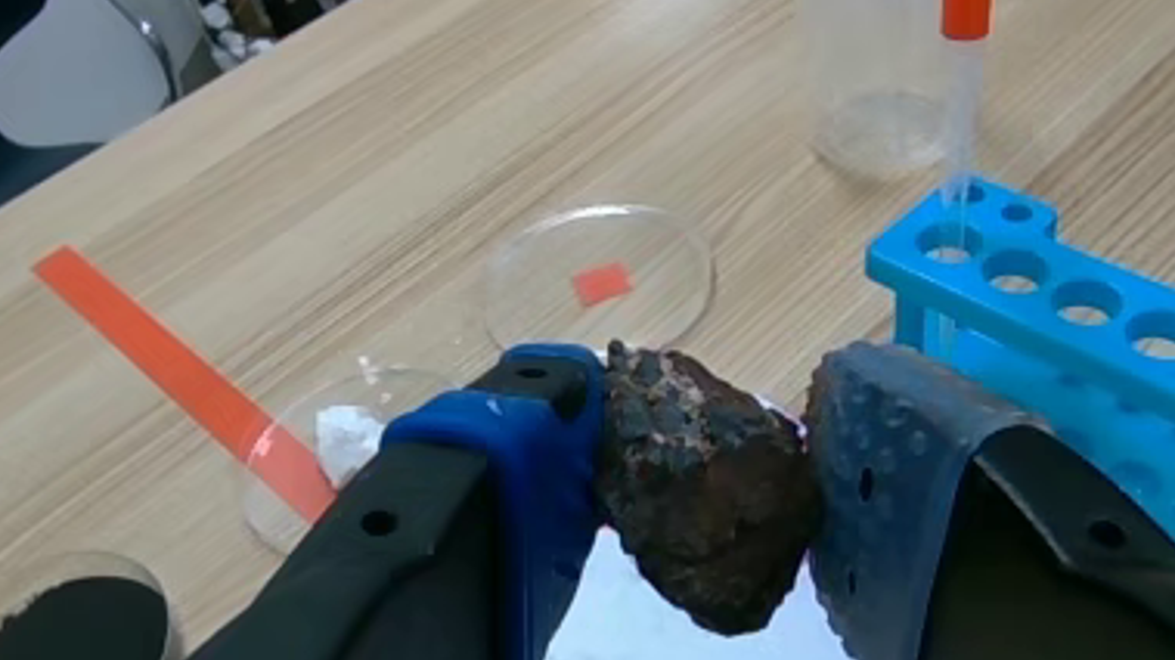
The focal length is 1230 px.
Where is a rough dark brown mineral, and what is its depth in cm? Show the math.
Location: (702, 491)
Edges: (604, 435), (802, 557)
Span in the image = sqrt((802 - 604)^2 + (557 - 435)^2) = 233 px
Real span: about 2.8 cm
Distance from the camera = focal length * real span / span in the image = 1230 * 2.8 / 233 = 14.8 cm
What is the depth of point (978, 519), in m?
0.112
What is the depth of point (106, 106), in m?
1.896
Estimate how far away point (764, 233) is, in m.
0.490
